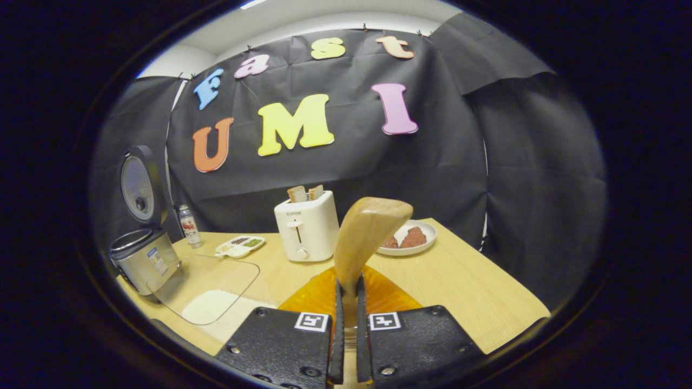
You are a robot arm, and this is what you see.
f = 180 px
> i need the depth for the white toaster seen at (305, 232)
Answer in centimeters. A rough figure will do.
36 centimeters
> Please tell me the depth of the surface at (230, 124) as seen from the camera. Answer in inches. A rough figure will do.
25 inches
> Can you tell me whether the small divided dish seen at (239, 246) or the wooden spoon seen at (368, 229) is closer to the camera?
The wooden spoon
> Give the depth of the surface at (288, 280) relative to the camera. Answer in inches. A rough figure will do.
12 inches
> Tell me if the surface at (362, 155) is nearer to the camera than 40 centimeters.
No
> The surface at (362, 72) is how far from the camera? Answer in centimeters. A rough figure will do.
62 centimeters
